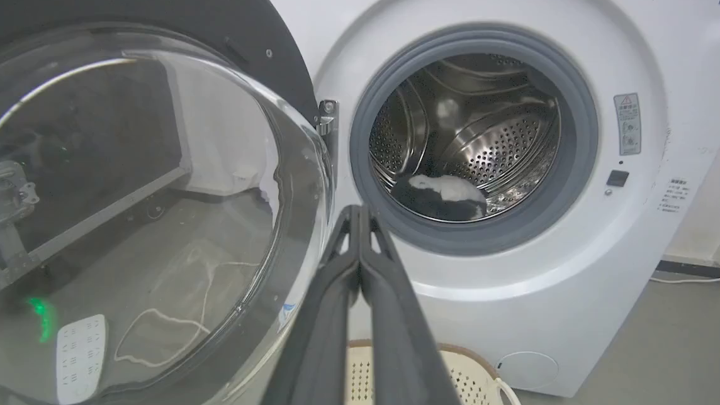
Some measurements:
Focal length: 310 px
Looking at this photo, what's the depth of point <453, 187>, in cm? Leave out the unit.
65.3
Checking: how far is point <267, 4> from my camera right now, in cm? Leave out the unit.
28.8
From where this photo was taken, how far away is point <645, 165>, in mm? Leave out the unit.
388
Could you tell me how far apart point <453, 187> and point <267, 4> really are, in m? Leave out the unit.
0.492
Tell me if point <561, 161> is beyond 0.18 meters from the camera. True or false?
true
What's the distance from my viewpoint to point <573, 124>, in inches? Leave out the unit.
15.4
